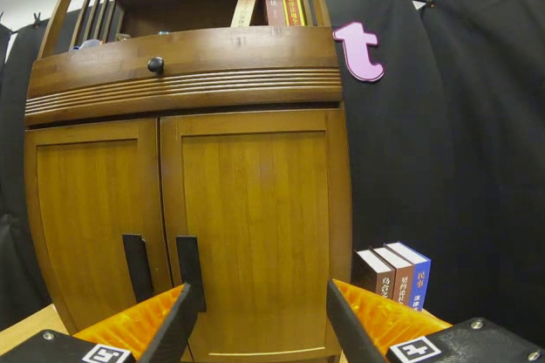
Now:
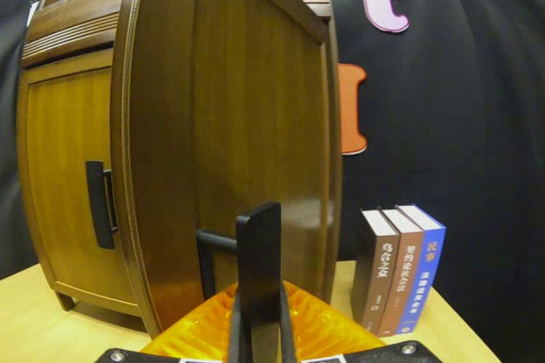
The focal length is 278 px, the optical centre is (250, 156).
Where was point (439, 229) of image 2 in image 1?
[425, 262]
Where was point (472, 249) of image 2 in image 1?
[448, 269]
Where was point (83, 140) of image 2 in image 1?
[109, 210]
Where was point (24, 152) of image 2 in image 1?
[38, 216]
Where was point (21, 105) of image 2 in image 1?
[28, 164]
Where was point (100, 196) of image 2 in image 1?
[140, 266]
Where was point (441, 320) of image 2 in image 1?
hidden
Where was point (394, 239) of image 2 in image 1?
[391, 274]
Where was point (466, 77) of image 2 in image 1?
[436, 118]
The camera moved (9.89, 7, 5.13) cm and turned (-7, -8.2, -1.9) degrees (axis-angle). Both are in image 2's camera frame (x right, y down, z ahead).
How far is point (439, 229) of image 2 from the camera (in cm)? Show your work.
Same point in image 1: (425, 262)
Lens distortion: too large to triangulate
Depth ≈ 35.8 cm
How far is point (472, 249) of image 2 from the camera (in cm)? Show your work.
Same point in image 1: (448, 269)
Lens distortion: too large to triangulate
Depth ≈ 74.3 cm
